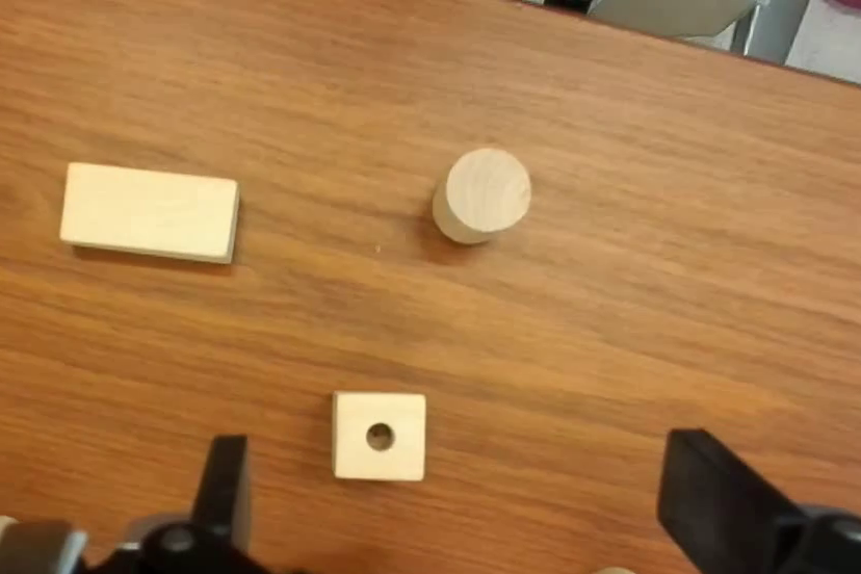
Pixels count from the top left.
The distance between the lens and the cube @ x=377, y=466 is 25 cm.
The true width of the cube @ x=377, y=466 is 3 cm.
